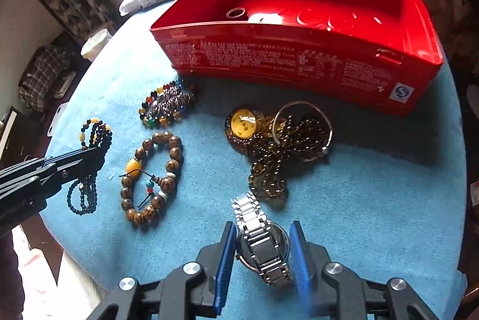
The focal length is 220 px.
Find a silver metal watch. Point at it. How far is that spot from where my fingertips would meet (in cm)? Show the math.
Where the fingertips would meet: pixel (264, 235), depth: about 12.9 cm
Silver metal watch: pixel (262, 244), depth: about 11.2 cm
Forward = object depth - fingertip depth = 11.2 - 12.9 = -1.7 cm
Right of the fingertips: about -0.1 cm
Down from the fingertips: about 0.0 cm
Straight-line distance = sqrt(forward^2 + right^2 + down^2) = sqrt((-1.7)^2 + (-0.1)^2 + 0.0^2) = 1.7 cm
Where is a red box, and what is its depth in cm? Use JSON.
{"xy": [297, 57], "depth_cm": 14.1}
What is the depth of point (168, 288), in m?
0.065
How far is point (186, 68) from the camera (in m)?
0.193
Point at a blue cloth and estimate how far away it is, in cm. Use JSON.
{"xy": [368, 209], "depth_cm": 13.9}
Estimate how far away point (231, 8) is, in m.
0.238
